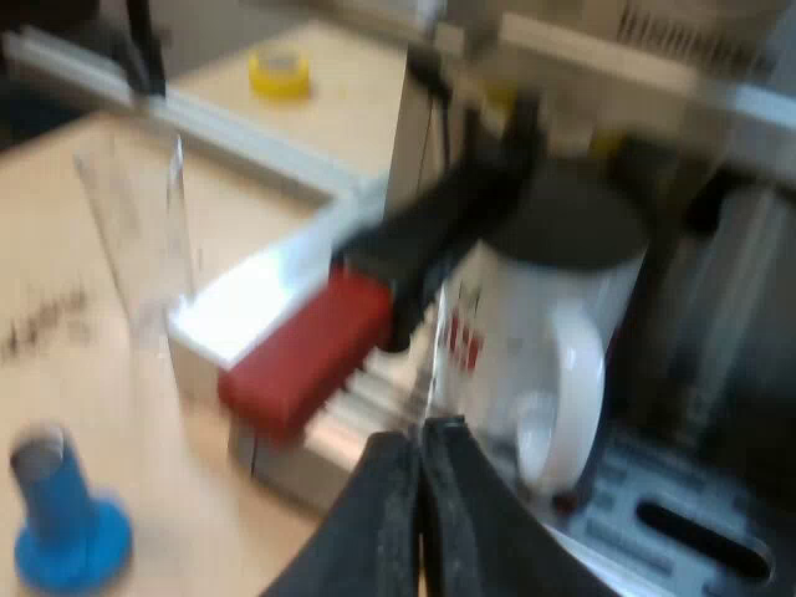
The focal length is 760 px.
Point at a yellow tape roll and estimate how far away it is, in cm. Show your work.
Pixel: (277, 71)
Endpoints: (249, 74), (309, 74)
Apparent size = 309 - 249 = 60 px
Real size ~ 5.9 cm
Depth = focal length * real size / apparent size = 760 * 5.9 / 60 = 74.7 cm
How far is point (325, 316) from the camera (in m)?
0.206
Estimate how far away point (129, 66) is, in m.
0.698
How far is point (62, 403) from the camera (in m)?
0.433
